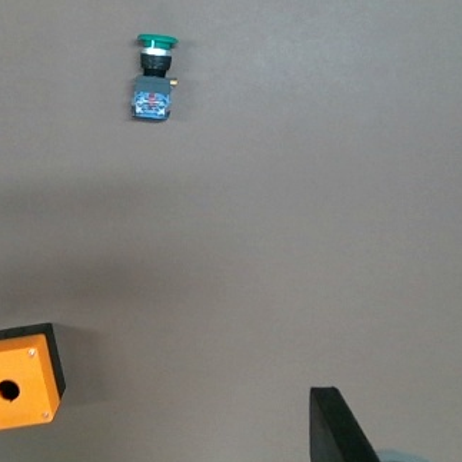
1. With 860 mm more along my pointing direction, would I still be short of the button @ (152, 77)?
No.
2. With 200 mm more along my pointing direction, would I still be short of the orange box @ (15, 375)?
Yes.
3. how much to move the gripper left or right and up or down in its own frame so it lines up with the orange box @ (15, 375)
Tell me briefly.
Move 147 mm left and 152 mm down.
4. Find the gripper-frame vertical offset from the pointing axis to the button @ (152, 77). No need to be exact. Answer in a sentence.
To bring the jaws onto the button @ (152, 77) vertically in the wrist view, the gripper should travel 130 mm up.
